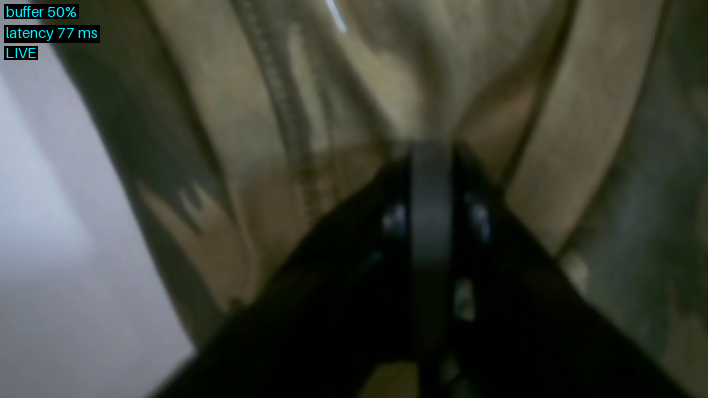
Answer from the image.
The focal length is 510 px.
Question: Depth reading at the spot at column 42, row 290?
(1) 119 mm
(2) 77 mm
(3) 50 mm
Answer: 1

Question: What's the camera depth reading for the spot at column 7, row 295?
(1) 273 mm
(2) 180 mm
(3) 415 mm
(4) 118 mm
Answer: 4

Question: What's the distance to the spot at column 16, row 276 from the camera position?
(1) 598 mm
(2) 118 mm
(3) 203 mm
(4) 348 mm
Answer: 2

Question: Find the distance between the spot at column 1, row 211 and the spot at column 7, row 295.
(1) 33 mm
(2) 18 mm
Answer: 2

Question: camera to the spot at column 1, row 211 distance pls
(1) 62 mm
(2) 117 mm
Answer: 2

